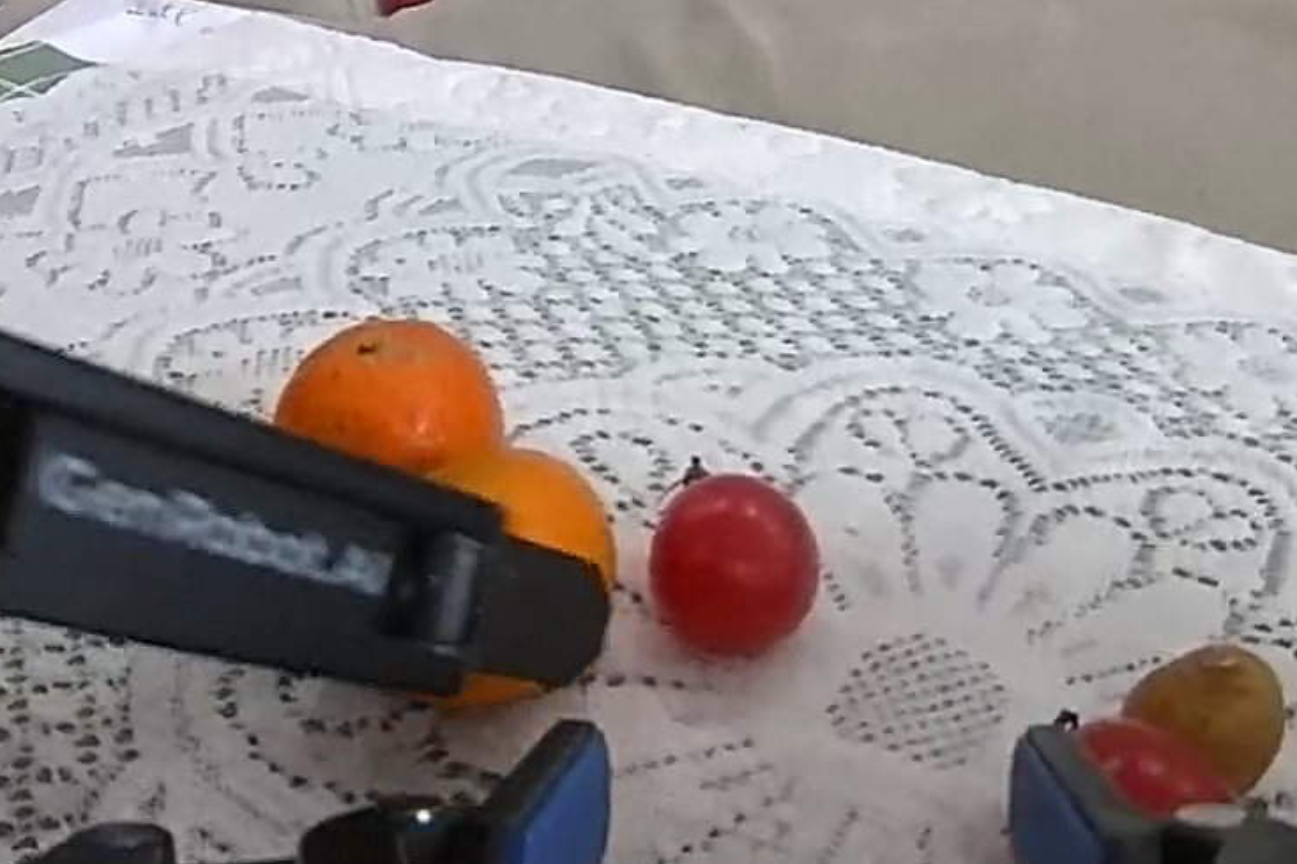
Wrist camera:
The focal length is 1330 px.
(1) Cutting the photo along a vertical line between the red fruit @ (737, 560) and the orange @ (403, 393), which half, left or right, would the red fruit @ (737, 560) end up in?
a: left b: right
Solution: b: right
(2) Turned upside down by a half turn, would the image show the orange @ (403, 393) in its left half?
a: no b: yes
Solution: a: no
